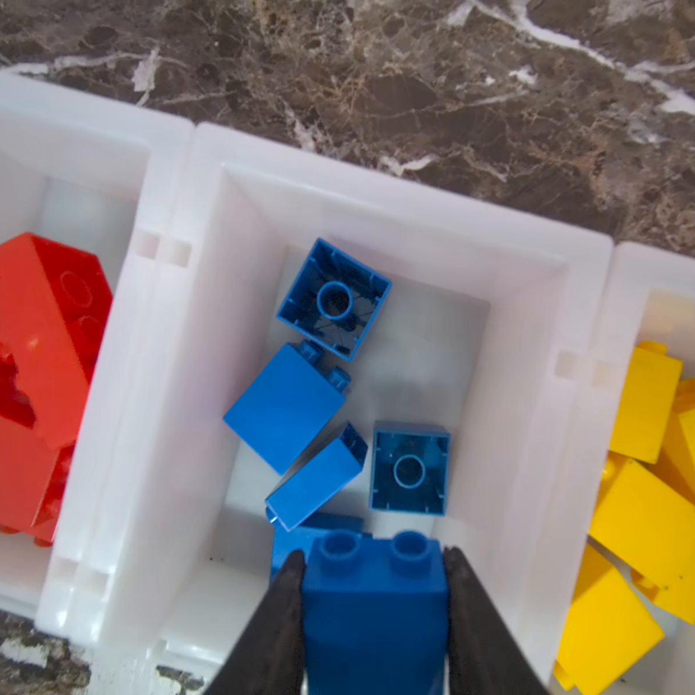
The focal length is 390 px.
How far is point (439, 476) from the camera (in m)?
0.162
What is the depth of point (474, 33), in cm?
18.8
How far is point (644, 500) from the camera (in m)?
0.149
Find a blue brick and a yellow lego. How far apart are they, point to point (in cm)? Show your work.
Blue brick: at (332, 305), depth ≈ 15.1 cm
Yellow lego: at (614, 631), depth ≈ 14.9 cm
Gap in the image plane ≈ 15.8 cm
Depth gap = 15.1 - 14.9 = 0.2 cm
Straight-line distance = sqrt(gap in the image plane^2 + depth gap^2) = sqrt(15.8^2 + 0.2^2) = 15.8 cm
